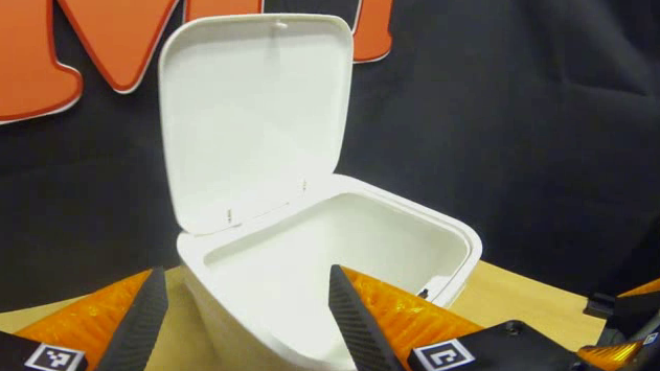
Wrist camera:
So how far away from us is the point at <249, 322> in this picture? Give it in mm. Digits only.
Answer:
207
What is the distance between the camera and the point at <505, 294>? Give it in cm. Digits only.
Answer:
53.3
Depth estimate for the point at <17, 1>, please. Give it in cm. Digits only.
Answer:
15.9
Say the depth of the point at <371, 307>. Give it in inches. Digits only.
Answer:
4.8
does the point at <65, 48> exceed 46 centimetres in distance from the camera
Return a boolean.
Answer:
false
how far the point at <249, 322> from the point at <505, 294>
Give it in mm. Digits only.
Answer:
520
